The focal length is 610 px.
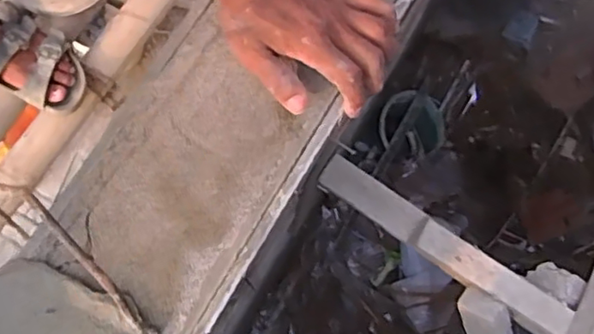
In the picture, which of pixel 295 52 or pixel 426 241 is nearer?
pixel 295 52

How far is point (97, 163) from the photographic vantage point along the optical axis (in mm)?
444

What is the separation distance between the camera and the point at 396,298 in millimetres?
1775

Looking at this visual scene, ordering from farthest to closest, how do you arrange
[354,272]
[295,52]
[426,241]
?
[354,272] > [426,241] > [295,52]

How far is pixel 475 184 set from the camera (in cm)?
204.5

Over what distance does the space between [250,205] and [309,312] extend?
59.48 inches

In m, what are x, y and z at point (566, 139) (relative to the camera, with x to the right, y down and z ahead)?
(0.884, -0.094, 2.037)

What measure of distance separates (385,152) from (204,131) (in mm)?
1511

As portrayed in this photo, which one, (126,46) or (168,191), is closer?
(168,191)

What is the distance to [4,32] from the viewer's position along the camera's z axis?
88.2 centimetres

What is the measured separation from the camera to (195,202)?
1.464 ft

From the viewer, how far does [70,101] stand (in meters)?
0.905

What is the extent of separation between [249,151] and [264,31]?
90 millimetres

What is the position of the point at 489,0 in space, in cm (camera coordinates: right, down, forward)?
(65.7, -57.4, 209.7)

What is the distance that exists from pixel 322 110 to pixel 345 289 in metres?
1.415

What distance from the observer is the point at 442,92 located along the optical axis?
2.079 m

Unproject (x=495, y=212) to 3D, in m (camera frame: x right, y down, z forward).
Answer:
(0.648, 0.148, 2.023)

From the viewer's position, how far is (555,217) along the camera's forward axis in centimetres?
195.6

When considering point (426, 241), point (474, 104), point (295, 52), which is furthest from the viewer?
point (474, 104)

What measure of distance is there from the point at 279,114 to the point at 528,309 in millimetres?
505

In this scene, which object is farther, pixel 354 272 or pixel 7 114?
pixel 354 272

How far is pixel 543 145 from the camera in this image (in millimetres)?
2045

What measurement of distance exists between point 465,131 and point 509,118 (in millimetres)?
145
